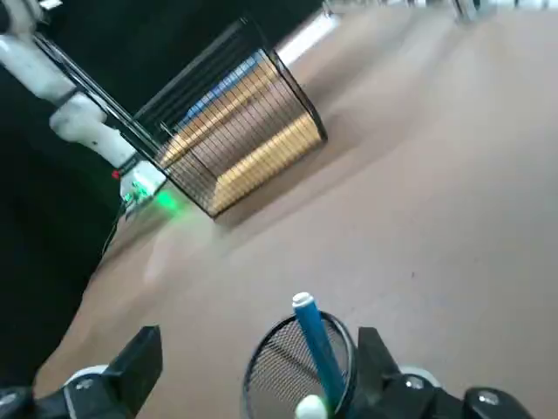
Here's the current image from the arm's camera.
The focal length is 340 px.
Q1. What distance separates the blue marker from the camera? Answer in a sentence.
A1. That's 224 millimetres.

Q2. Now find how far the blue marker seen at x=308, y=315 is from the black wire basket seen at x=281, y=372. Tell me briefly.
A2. Approximately 70 millimetres.

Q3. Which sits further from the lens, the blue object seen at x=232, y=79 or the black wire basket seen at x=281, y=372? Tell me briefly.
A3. The blue object.

